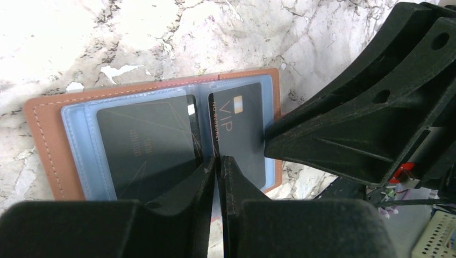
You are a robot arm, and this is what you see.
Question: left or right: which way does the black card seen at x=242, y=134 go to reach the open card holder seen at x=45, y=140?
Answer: left

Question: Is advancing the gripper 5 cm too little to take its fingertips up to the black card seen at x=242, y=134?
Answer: nope

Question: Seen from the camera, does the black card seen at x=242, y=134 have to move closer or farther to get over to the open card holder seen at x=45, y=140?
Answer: closer

